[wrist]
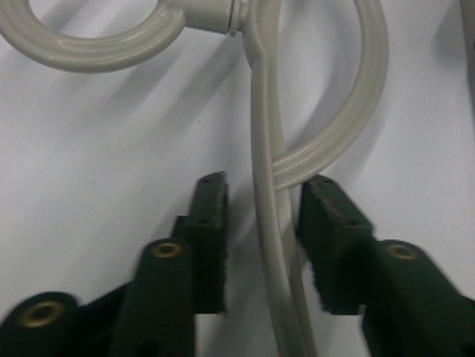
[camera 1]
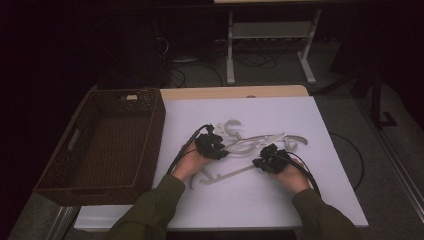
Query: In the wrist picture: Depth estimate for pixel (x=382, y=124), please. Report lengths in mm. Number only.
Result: 129
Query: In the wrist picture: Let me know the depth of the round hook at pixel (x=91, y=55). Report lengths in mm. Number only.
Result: 84
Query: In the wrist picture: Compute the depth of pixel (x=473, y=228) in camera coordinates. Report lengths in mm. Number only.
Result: 114
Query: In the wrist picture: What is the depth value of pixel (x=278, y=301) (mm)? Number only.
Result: 81
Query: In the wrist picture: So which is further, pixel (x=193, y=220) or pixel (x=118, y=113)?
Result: pixel (x=118, y=113)
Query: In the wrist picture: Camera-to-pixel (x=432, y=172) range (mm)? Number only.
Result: 121
